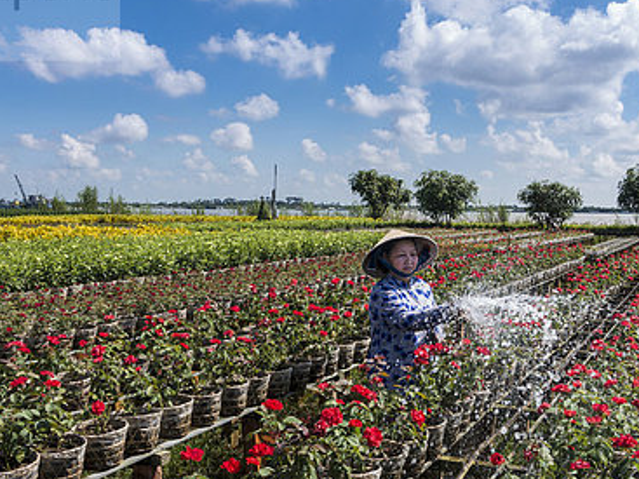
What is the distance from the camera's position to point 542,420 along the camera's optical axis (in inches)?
168

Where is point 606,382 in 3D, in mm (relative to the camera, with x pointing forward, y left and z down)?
(3593, -1853, 920)

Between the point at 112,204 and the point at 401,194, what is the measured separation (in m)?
26.3

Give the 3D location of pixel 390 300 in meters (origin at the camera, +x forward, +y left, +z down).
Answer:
(3.91, -0.48, 0.41)

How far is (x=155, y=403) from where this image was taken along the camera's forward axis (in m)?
3.70

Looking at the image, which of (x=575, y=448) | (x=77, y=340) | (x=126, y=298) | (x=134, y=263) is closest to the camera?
(x=575, y=448)

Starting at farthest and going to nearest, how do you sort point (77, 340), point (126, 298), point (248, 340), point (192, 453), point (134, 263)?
point (134, 263), point (126, 298), point (77, 340), point (248, 340), point (192, 453)

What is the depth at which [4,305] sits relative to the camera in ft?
23.2

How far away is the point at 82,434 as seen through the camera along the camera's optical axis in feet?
10.7

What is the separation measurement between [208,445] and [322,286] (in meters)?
4.54

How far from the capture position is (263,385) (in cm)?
439

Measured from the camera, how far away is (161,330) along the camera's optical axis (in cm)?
505

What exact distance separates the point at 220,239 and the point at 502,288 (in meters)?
7.81

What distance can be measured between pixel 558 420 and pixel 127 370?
8.94ft

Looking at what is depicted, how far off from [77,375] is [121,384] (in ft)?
1.46

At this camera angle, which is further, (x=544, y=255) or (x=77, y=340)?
(x=544, y=255)

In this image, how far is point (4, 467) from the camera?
9.46 ft

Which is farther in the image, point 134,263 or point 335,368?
point 134,263

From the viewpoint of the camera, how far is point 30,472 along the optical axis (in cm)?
279

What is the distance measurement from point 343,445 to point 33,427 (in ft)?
5.18

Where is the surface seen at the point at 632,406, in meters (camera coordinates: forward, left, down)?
(3.47, -1.97, 1.05)

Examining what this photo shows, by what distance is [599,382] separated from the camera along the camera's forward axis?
13.5ft

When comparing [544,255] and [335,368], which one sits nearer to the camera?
[335,368]
